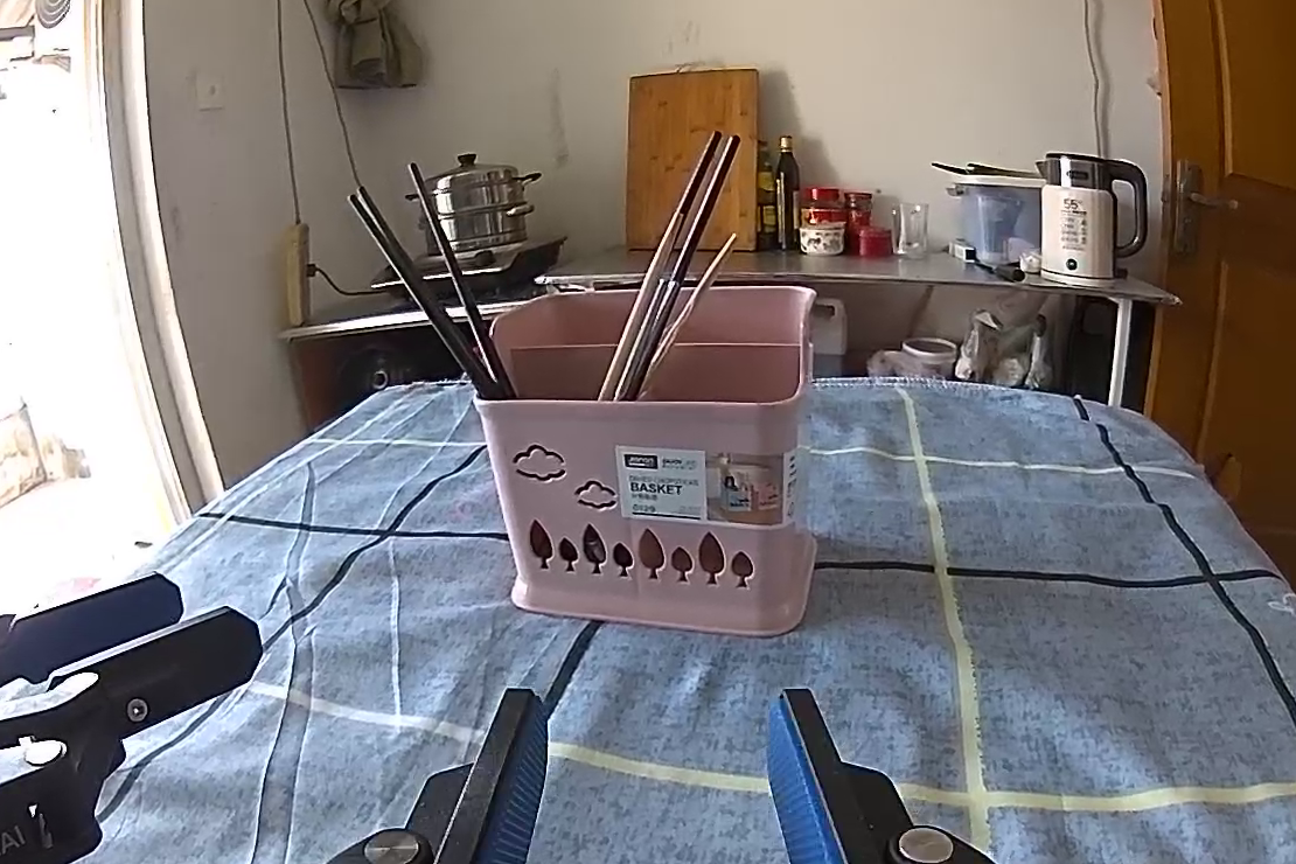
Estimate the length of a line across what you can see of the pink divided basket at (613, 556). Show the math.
Physical size ~ 13.9 cm
Edge pixels: (492, 461), (798, 460)
Size in the image = sqrt((798 - 492)**2 + (461 - 460)**2) = 306 px
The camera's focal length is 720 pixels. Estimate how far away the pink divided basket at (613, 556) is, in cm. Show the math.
Distance = focal length * physical size / size in the image = 720 * 13.9 / 306 = 32.7 cm
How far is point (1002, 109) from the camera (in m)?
1.291
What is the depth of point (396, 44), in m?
1.481
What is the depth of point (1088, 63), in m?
1.167
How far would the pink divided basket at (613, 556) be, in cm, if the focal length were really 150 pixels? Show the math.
Distance = focal length * physical size / size in the image = 150 * 13.9 / 306 = 6.8 cm
